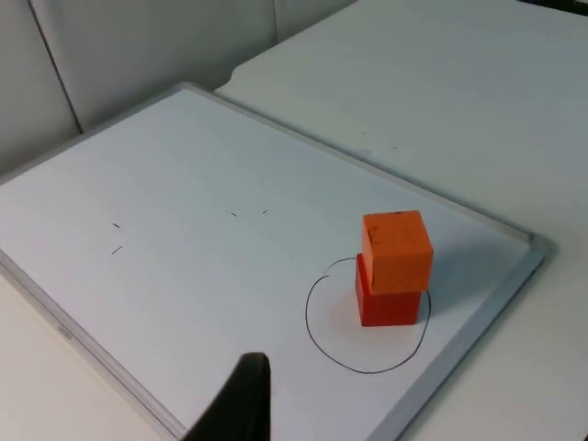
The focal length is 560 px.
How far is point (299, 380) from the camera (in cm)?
49.1
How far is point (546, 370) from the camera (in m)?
0.490
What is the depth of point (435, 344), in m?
0.509
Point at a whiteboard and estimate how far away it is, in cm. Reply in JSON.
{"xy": [178, 238], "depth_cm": 63.1}
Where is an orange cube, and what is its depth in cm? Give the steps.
Position in the image: (397, 248)
Edge pixels: (394, 213), (400, 292)
Span in pixels = sqrt((400 - 394)^2 + (292 - 213)^2) = 79 px
Real span: about 6.9 cm
Distance from the camera = focal length * real span / span in pixels = 560 * 6.9 / 79 = 48.9 cm
